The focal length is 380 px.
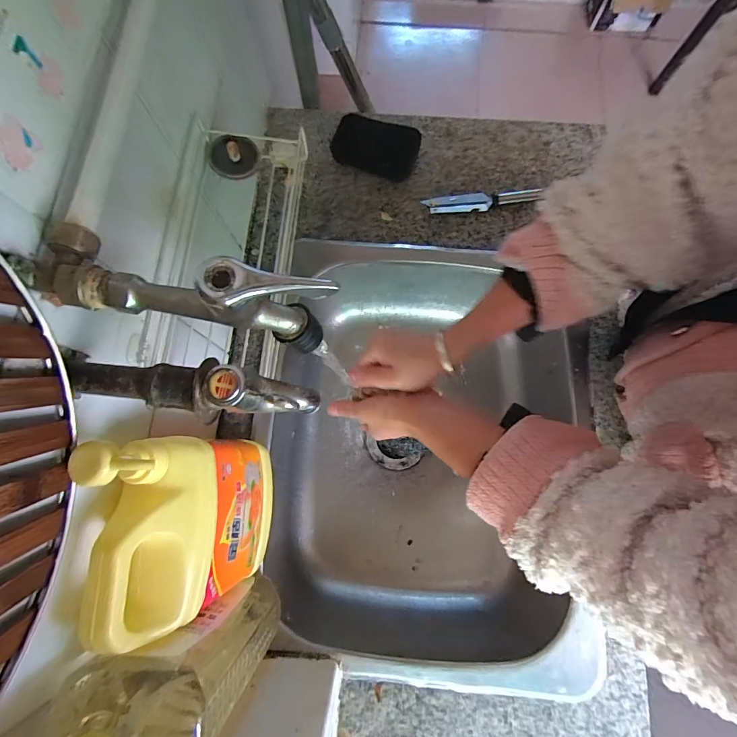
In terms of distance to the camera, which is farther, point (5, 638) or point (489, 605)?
point (489, 605)

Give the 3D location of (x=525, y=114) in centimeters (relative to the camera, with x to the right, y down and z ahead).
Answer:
(74.3, -120.1, 179.0)

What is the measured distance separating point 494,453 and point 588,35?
2.068 meters

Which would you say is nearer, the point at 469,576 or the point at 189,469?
the point at 189,469

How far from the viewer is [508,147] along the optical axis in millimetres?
589

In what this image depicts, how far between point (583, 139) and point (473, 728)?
2.661ft

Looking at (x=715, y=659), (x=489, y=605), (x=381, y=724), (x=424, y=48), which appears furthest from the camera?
(x=424, y=48)

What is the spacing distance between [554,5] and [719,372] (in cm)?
202.5

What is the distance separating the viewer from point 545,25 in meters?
1.583

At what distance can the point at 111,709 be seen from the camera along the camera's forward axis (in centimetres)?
28.2

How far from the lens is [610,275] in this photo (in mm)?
304

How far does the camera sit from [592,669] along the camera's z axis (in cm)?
43.2

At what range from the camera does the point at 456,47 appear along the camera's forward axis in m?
1.636

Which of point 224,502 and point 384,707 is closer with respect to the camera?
point 224,502

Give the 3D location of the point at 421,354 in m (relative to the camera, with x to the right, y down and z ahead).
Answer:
(0.053, -0.014, 0.380)

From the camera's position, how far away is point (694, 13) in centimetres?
147.4

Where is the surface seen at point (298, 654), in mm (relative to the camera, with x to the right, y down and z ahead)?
(-80, 328, 434)

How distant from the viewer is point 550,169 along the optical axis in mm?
583

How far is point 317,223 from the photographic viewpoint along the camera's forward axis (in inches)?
22.04

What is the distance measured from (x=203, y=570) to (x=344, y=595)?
0.327m

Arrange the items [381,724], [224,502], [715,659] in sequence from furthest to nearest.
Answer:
[381,724] > [224,502] > [715,659]

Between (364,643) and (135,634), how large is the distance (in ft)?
0.955

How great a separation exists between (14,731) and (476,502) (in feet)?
1.105
